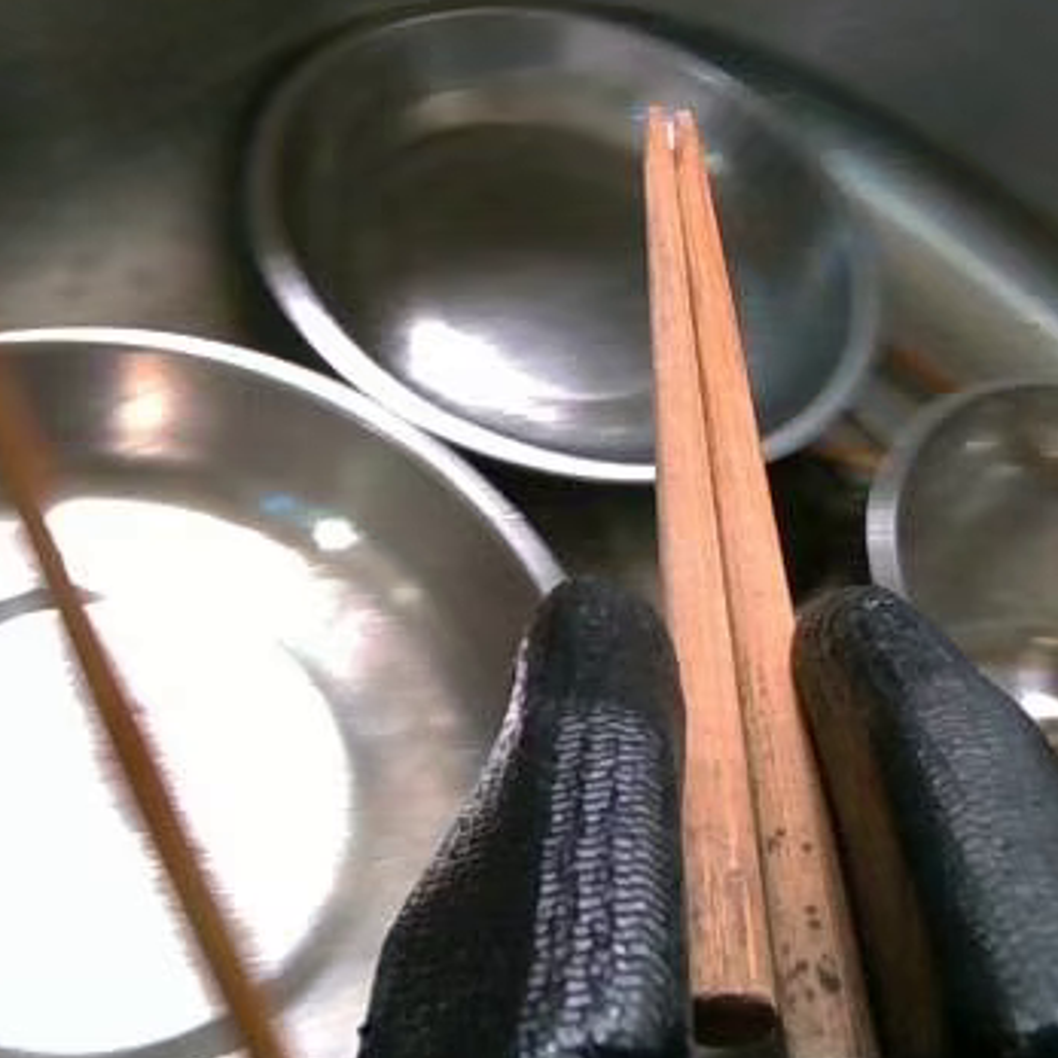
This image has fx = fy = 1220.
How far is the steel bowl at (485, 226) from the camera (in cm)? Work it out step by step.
Physical size ≈ 19.1 cm
Edges: (248, 179), (876, 304)
Apparent size = √((876 - 248)² + (304 - 179)²) = 640 px
Depth = focal length × physical size / apparent size = 1220 × 19.1 / 640 = 36.4 cm
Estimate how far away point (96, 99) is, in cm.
30.5
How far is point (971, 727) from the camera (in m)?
0.075
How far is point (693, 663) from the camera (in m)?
0.102
